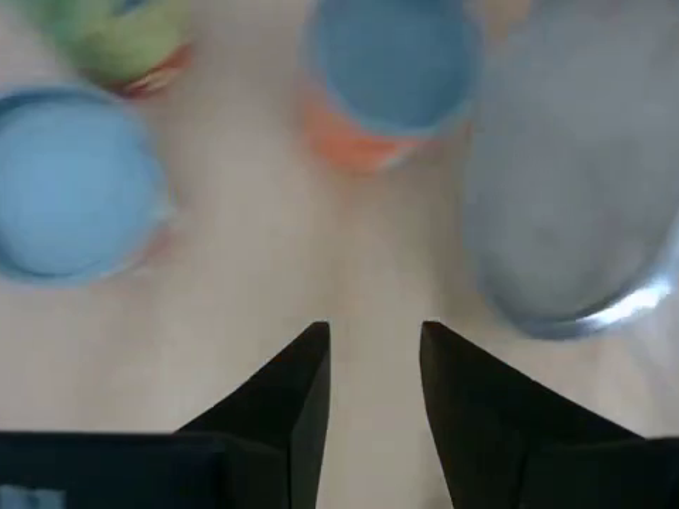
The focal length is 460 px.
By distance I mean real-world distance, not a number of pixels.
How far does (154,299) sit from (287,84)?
118 millimetres

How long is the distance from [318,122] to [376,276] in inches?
2.89

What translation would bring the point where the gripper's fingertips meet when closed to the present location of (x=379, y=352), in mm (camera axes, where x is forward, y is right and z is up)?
(100, 10, -25)

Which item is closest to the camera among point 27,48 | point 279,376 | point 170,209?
point 279,376

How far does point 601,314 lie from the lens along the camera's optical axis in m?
0.246

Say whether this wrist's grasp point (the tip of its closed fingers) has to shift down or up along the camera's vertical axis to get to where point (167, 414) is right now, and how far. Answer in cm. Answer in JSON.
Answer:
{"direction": "down", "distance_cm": 4.7}

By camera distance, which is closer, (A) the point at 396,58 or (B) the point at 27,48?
(A) the point at 396,58

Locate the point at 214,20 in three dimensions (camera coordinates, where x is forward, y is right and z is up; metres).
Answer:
(0.214, -0.059, 0.110)

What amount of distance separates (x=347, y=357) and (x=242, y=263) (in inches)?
2.47

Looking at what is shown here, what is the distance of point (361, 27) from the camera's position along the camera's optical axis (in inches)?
6.81

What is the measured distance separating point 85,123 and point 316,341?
0.115 metres

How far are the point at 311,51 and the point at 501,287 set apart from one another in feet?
0.476

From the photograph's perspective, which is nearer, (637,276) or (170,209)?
(170,209)

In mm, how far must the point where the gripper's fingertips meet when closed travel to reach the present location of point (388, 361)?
106

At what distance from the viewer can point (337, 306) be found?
0.682 feet

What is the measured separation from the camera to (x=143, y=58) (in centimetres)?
17.6

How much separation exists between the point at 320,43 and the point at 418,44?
38mm

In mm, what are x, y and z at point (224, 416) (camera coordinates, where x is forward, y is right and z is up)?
(62, -16, -22)

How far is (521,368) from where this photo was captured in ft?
0.873

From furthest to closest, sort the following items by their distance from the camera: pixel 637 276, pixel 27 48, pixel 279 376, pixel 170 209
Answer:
pixel 637 276 → pixel 27 48 → pixel 170 209 → pixel 279 376

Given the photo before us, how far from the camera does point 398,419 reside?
0.209 meters

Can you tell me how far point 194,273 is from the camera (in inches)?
7.77

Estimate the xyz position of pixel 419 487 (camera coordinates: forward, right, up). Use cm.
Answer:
(20.8, 3.6, -10.6)

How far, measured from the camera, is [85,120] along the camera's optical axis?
0.150m

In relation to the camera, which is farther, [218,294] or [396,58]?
[218,294]

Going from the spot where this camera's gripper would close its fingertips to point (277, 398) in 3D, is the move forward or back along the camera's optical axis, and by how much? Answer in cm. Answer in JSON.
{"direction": "back", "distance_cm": 4.2}

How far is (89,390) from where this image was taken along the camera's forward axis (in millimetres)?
185
